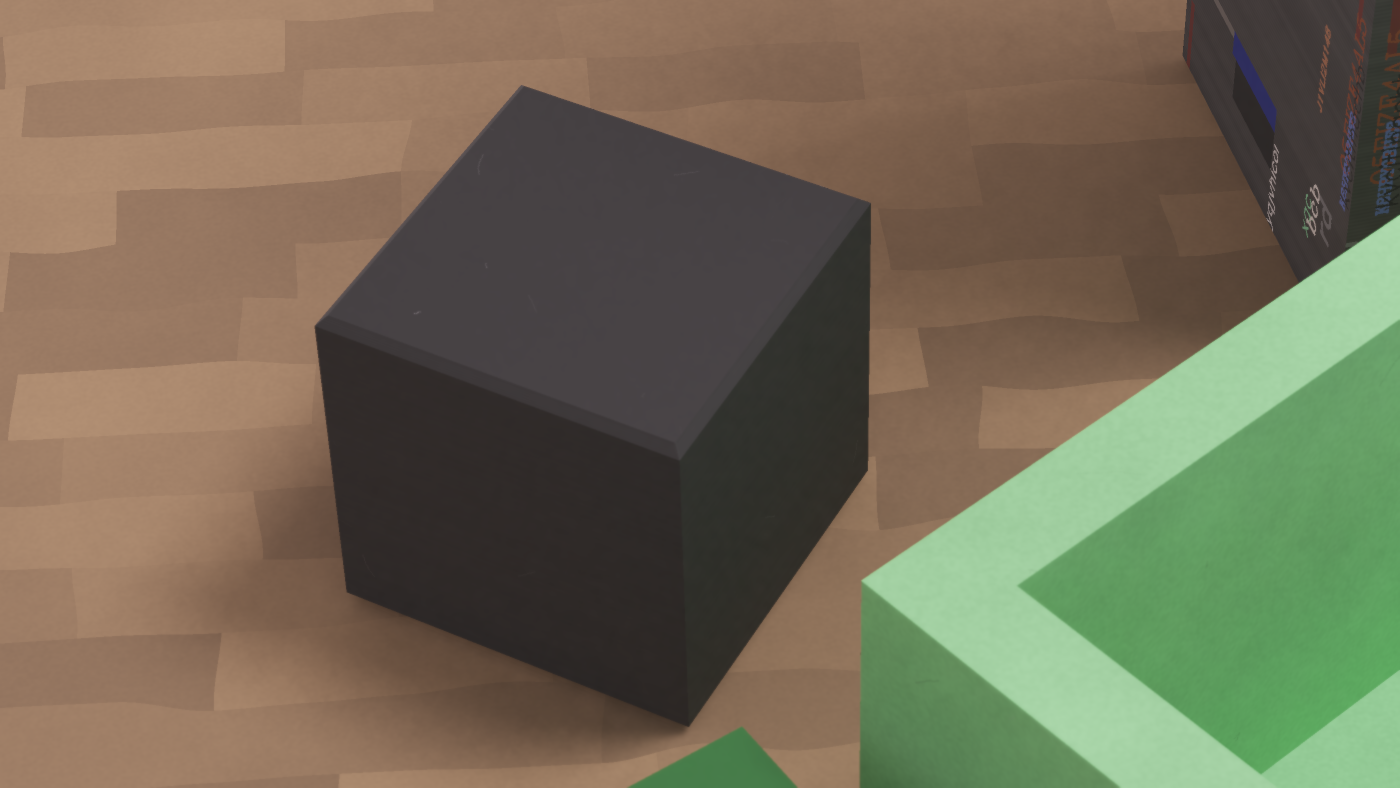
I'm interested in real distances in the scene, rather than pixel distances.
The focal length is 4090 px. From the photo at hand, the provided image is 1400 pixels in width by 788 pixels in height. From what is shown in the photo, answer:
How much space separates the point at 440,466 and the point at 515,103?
5.4 centimetres

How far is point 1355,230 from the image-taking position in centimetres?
57.9

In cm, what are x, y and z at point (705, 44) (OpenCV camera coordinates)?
(0.1, -5.5, 64.9)

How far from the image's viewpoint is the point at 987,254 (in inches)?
24.12

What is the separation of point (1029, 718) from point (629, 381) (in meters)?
0.09

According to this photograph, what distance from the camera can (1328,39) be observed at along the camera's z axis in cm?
57.2

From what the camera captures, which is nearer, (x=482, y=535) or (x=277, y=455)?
(x=482, y=535)

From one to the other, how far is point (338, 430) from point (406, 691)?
0.126 ft

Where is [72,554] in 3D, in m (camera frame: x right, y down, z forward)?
(-0.088, 0.022, 0.573)

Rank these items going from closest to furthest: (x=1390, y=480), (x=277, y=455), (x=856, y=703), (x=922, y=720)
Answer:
(x=922, y=720)
(x=1390, y=480)
(x=856, y=703)
(x=277, y=455)

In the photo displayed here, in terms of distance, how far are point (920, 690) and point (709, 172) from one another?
0.10m

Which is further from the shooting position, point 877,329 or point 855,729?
point 877,329

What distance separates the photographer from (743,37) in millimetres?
650

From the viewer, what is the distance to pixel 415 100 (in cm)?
64.1

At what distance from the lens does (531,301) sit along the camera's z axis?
52.9 centimetres

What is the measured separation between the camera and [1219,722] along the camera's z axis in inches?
20.43

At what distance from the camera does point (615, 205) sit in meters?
0.54
